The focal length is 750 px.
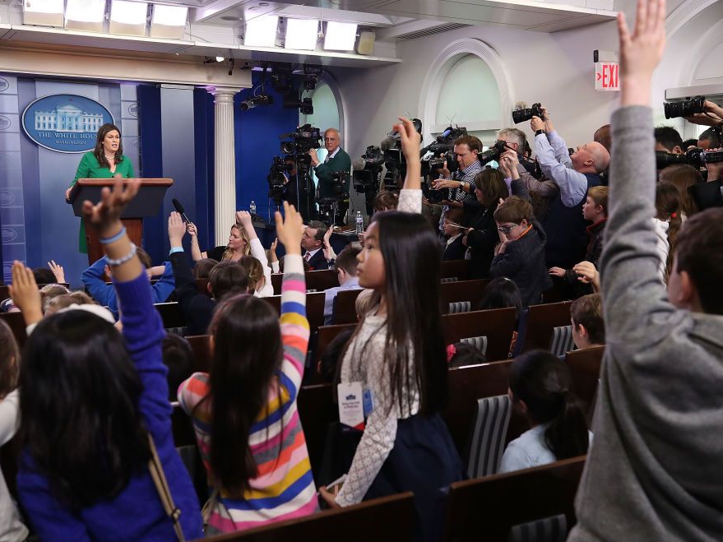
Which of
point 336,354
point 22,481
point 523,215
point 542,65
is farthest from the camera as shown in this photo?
point 542,65

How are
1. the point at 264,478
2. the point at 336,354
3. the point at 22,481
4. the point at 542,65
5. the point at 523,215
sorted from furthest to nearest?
the point at 542,65 > the point at 523,215 > the point at 336,354 > the point at 264,478 > the point at 22,481

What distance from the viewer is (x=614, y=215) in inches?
42.0

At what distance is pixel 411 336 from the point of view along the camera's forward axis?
1802 mm

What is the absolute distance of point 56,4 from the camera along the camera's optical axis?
22.9ft

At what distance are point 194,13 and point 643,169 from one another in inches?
289

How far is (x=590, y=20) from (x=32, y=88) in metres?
6.17

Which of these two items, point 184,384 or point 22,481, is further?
point 184,384

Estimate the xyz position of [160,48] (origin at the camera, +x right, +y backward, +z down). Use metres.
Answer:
(-2.06, -7.75, -2.29)

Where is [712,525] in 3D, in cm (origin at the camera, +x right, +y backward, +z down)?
(49, -104, 36)

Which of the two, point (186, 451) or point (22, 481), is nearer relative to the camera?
point (22, 481)

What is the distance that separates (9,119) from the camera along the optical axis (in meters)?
8.56

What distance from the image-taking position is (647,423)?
1022 mm

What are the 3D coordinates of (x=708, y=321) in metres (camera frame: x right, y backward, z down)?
(0.46, -1.00, 0.07)

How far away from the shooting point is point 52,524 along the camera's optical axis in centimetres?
131

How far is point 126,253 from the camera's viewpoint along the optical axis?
142 cm

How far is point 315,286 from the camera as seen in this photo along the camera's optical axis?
4874 mm

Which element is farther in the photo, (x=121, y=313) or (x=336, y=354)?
(x=336, y=354)

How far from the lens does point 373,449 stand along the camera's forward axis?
1749 mm

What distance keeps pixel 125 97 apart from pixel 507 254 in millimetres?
6586

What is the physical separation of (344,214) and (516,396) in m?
6.98

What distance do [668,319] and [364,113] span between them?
898 centimetres

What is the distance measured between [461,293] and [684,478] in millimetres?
3232
